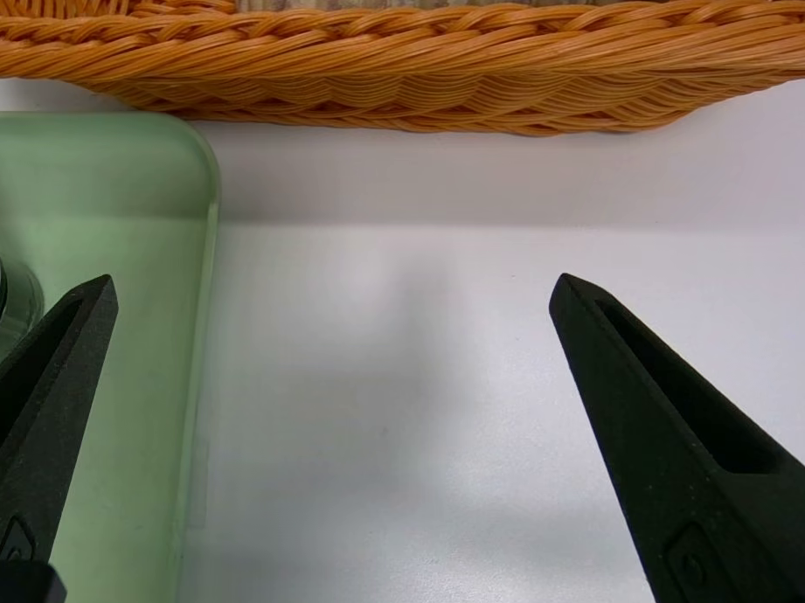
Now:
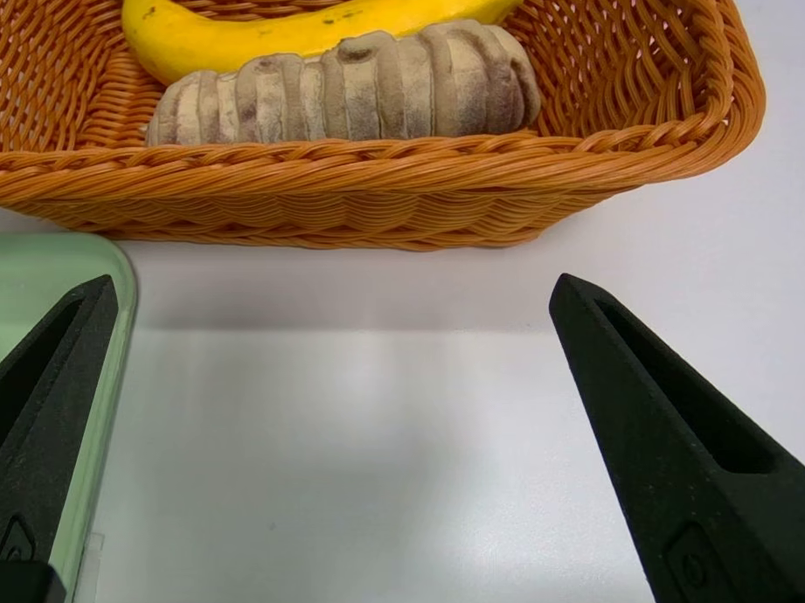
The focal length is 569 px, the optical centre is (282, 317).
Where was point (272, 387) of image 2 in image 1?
[374, 289]
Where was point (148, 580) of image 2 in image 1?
[257, 485]
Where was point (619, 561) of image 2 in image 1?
hidden
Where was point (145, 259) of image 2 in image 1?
[223, 142]
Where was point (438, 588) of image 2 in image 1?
[555, 495]
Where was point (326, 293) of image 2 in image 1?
[429, 183]
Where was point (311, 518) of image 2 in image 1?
[423, 425]
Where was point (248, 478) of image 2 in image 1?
[354, 384]
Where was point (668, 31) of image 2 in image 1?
out of view
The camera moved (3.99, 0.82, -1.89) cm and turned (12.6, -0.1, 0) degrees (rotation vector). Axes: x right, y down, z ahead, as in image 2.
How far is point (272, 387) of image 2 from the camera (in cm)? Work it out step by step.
Same point in image 1: (374, 289)
Lens distortion: small
Corrected for the turn = (374, 289) rotated by (-12.6, 0.1, 0) degrees = (376, 415)
Shift in x = 376 - 272 = 104 px
Pixels from centre = 376 - 282 = 94 px
Depth = (focal length · move right - pixels from centre · move ahead) / shift = (569 · 3.99 - 94 · (-1.89)) / 104 = (2270.31 - (-177.66)) / 104 = 2447.97 / 104 = 23.5 cm
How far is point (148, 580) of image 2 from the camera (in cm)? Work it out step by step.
Same point in image 1: (257, 485)
Lens distortion: small
Corrected for the turn = (257, 485) rotated by (-12.6, 0.1, 0) degrees = (256, 633)
Shift in x = 256 - 148 = 108 px
Pixels from centre = 256 - 282 = -26 px
Depth = (focal length · move right - pixels from centre · move ahead) / shift = (569 · 3.99 - (-26) · (-1.89)) / 108 = (2270.31 - 49.14) / 108 = 2221.17 / 108 = 20.6 cm
